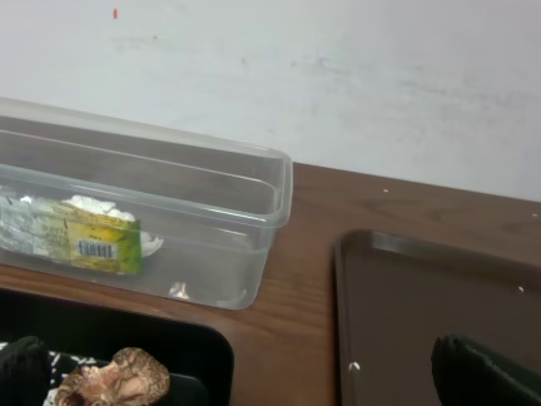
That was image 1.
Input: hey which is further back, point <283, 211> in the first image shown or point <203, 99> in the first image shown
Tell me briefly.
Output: Point <203, 99> in the first image shown, by depth.
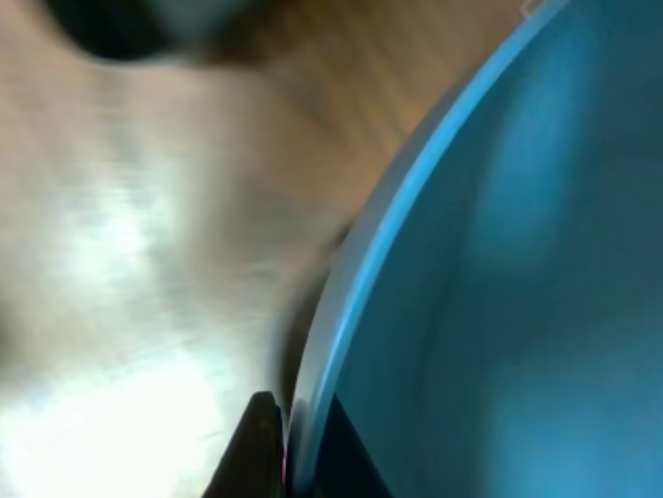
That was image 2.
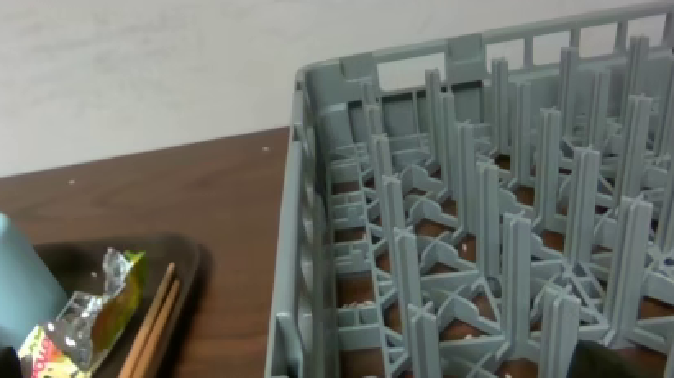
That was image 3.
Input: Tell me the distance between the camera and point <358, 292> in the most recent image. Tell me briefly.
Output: About 350 mm.
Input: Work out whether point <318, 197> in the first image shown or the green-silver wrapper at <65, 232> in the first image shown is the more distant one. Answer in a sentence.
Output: The more distant is point <318, 197> in the first image shown.
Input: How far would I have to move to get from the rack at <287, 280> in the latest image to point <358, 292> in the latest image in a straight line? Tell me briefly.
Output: ~141 mm
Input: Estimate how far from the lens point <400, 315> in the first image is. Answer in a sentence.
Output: That's 375 mm.
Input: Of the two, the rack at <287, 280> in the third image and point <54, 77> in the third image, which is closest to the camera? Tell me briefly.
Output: Should be the rack at <287, 280> in the third image.
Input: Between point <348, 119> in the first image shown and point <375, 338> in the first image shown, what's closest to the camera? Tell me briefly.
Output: Looks like point <375, 338> in the first image shown.
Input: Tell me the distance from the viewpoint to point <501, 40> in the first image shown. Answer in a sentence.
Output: Point <501, 40> in the first image shown sits about 559 mm away.
